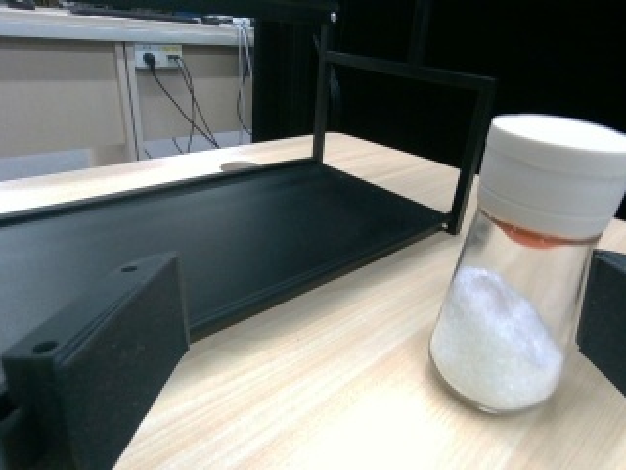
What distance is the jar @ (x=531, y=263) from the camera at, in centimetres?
16.8 centimetres
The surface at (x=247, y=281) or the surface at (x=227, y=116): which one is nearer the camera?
The surface at (x=247, y=281)
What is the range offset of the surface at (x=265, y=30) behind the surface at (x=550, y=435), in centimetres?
114.0 centimetres
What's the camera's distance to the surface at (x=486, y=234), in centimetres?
18.0 centimetres
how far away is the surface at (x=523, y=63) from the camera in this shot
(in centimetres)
80.0 centimetres
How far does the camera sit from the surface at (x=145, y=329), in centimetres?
7.9 centimetres
